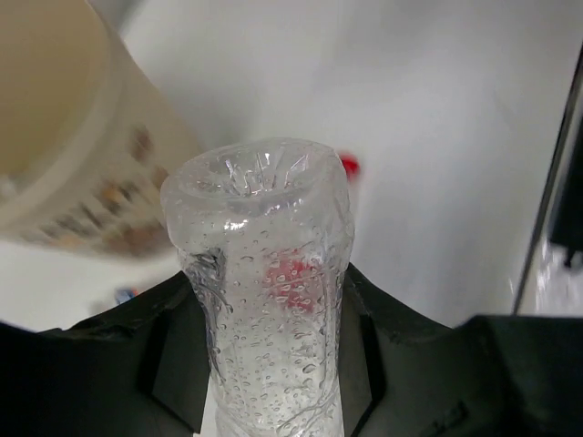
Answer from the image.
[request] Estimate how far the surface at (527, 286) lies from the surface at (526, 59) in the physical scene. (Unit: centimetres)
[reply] 30.5 centimetres.
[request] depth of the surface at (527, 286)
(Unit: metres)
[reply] 0.389 metres.
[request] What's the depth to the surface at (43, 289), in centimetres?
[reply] 50.1 centimetres.
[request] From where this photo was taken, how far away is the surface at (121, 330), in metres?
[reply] 0.067 metres.
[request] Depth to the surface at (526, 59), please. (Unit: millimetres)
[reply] 473 millimetres.
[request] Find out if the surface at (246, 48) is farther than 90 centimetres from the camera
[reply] No.
